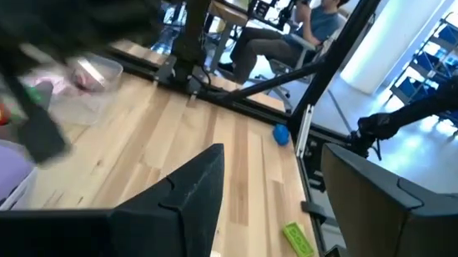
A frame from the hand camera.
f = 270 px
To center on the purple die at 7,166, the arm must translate left.
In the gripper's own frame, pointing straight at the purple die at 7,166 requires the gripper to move down.
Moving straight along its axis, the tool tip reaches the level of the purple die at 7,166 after 170 mm.
